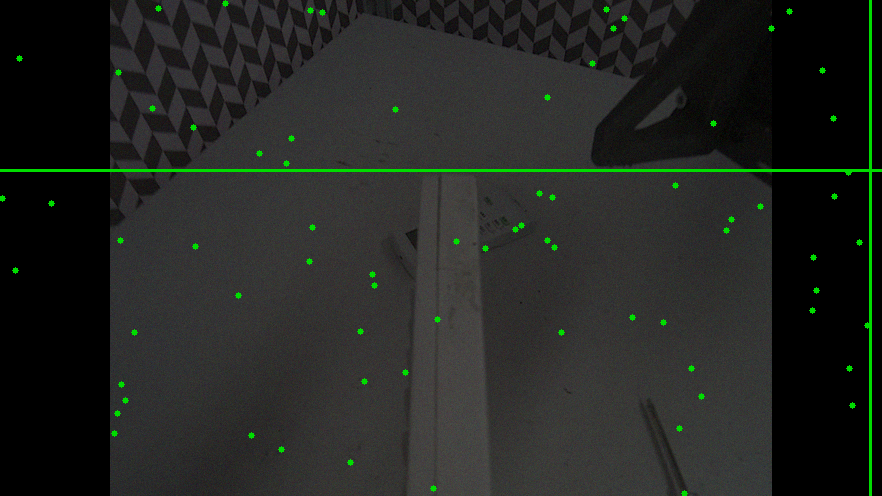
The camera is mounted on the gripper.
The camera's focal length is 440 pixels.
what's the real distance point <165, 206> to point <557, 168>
Approximately 16.9 inches.

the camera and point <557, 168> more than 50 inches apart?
No.

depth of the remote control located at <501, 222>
Approximately 17.0 inches.

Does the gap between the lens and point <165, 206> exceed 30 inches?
No.

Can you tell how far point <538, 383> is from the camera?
Approximately 13.4 inches.

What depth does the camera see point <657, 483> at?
Approximately 11.5 inches.

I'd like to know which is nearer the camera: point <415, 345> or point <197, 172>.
Point <415, 345>.

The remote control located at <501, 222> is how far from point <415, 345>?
Approximately 13.8 inches.

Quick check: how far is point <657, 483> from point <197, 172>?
Approximately 21.3 inches.

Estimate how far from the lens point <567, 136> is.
Approximately 21.9 inches.

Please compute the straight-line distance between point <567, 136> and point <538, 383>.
Approximately 12.4 inches.

